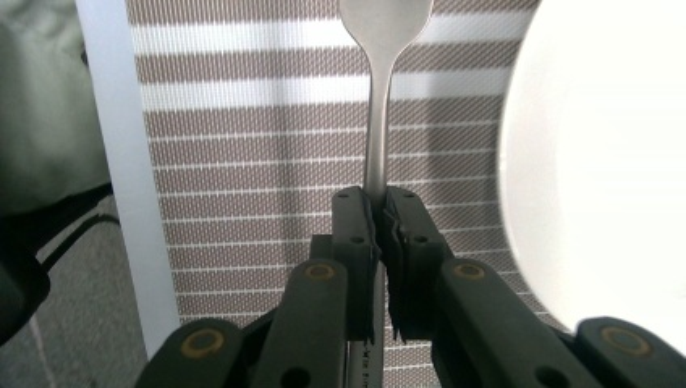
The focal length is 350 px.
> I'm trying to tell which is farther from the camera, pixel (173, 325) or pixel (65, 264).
pixel (65, 264)
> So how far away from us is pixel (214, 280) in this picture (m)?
0.178 m
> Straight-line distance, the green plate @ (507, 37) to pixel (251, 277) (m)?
not in frame
